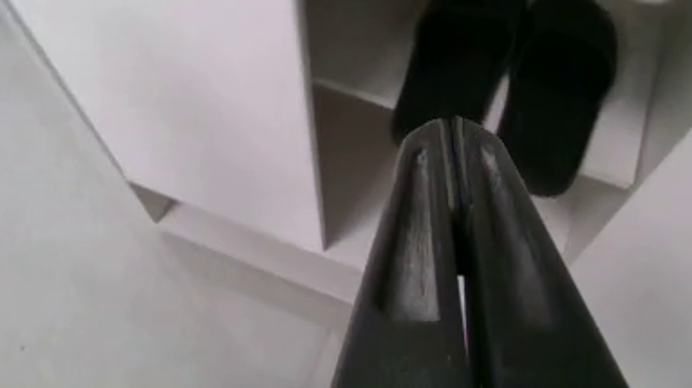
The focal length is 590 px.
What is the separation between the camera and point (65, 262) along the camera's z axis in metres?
0.907

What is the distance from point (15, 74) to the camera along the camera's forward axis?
3.527 feet

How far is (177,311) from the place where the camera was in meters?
0.858

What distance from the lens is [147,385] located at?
0.825 meters

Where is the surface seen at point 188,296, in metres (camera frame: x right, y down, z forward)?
(-0.218, 0.144, 0.861)

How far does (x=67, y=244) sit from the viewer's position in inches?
36.29

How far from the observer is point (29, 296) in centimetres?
88.5

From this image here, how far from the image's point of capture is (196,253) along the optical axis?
2.935 feet

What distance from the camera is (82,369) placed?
2.756 feet

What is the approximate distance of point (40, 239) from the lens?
931mm
